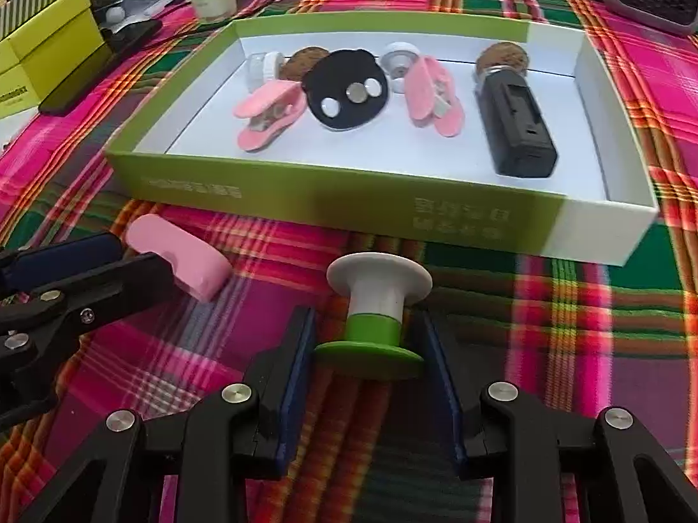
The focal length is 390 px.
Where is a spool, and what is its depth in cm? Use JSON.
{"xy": [379, 282], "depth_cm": 11.6}
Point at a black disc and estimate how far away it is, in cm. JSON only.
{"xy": [343, 69], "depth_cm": 19.2}
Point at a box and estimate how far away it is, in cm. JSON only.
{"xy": [390, 176], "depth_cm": 12.8}
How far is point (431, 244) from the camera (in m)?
0.151
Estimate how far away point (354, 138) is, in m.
0.197
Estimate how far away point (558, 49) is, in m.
0.205
